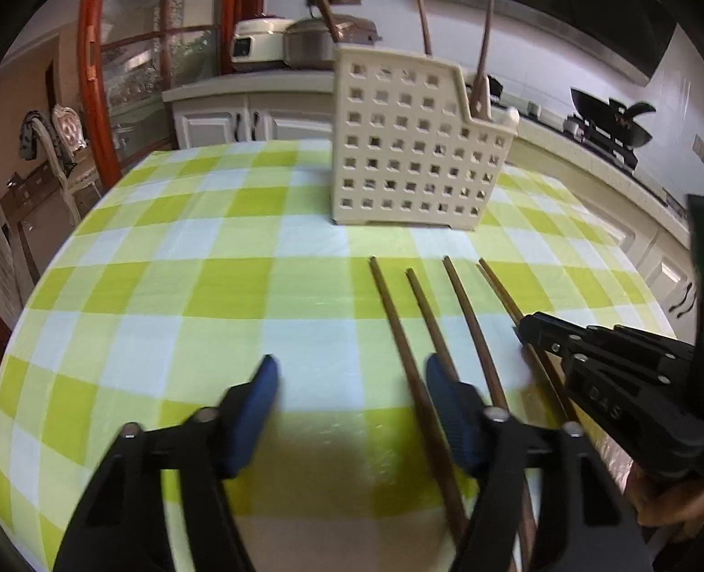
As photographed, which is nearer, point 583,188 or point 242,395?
point 242,395

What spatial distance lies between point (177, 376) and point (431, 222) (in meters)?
0.230

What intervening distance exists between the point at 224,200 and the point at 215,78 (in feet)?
2.803

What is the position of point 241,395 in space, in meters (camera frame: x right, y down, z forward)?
(-0.038, 0.038, 0.086)

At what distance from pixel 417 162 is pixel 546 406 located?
196 mm

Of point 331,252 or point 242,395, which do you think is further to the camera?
point 331,252

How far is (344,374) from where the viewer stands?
0.480ft

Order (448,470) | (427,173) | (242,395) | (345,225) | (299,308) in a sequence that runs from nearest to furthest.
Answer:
(242,395) < (448,470) < (299,308) < (427,173) < (345,225)

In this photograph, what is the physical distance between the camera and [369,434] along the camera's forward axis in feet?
0.407

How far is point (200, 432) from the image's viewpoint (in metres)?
0.065

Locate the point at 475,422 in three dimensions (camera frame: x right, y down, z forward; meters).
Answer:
(0.038, 0.042, 0.074)

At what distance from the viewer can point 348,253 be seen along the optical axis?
21.4 cm

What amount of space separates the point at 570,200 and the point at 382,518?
1.797 ft

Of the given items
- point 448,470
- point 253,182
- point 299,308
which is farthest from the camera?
point 253,182

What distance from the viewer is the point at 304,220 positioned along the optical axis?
0.241 m

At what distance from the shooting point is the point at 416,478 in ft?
0.358

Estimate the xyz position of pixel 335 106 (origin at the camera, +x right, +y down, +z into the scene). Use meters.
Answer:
(-0.012, -0.124, 0.166)

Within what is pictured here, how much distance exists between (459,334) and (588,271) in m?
0.220

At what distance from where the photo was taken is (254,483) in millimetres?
101

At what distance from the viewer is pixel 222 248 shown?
0.682 ft

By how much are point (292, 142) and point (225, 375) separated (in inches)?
14.37

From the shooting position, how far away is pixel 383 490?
10.5 cm

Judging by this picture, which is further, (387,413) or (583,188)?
(583,188)
